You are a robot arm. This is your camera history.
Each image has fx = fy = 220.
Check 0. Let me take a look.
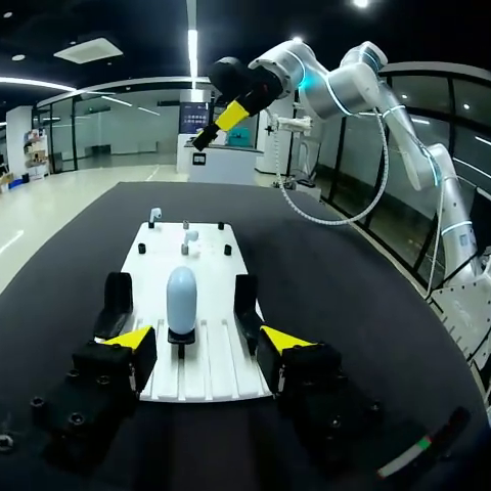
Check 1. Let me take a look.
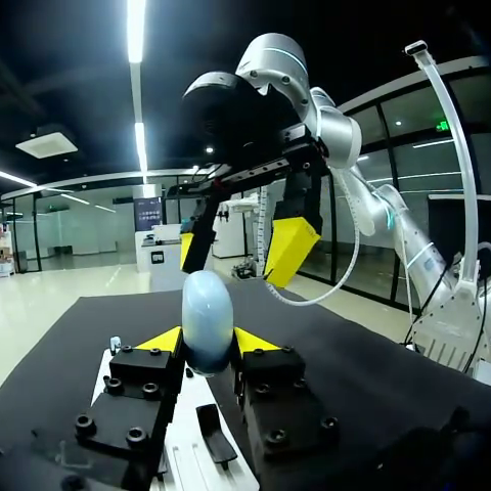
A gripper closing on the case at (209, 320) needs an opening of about 24 mm.
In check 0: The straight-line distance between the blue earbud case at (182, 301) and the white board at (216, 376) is 65 mm.
